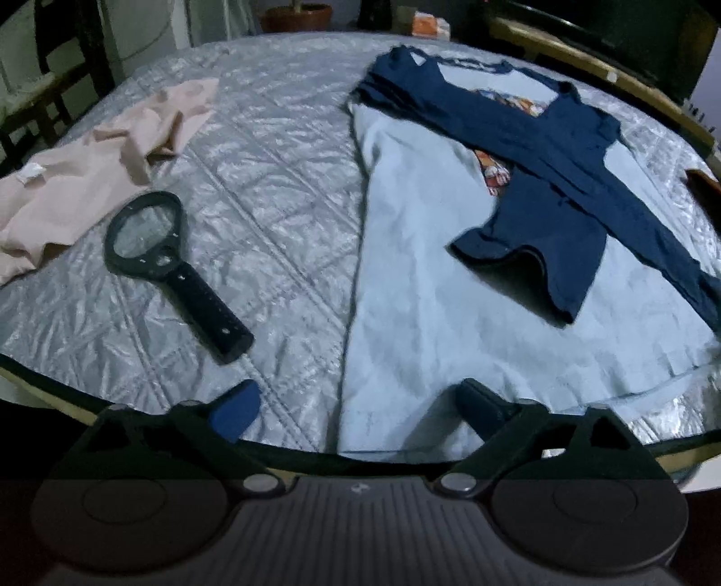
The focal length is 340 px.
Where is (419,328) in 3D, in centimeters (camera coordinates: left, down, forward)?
(-3.2, 1.1, 17.8)

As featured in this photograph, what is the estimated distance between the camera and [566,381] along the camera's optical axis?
0.531 feet

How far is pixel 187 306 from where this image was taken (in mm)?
172

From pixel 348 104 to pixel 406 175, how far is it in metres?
0.136

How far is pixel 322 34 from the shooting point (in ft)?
1.508

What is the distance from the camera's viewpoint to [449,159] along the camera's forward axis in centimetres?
25.3

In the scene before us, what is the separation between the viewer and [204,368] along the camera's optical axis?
0.164 metres

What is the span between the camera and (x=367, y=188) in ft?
0.769

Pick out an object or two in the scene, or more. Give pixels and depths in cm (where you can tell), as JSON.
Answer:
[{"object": "black magnifying glass", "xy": [171, 266]}, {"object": "light blue shirt", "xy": [406, 289], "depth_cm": 19.0}, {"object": "pale pink garment", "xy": [104, 167], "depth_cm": 24.9}]

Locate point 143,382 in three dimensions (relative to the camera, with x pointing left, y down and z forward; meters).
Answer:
(0.119, 0.041, 0.157)

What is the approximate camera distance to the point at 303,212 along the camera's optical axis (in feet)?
0.720

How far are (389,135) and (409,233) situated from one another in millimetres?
120

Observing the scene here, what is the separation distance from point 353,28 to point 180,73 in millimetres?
888

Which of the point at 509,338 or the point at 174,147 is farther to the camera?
the point at 174,147

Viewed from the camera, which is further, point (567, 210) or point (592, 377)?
point (567, 210)

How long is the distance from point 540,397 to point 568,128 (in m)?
0.325

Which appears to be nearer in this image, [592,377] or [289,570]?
[289,570]

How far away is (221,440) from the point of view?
0.077 m
